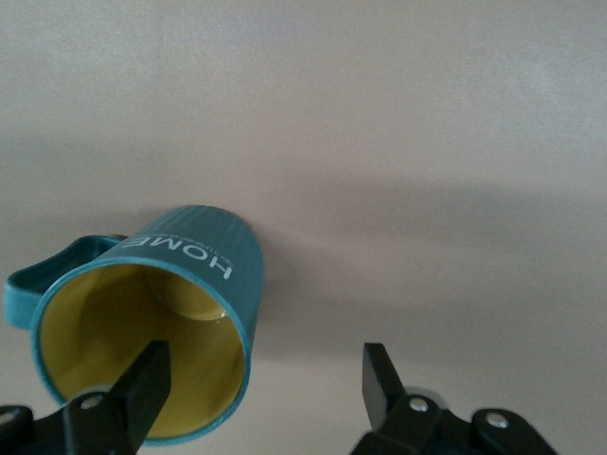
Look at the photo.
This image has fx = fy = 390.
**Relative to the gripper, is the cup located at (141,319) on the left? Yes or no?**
Yes

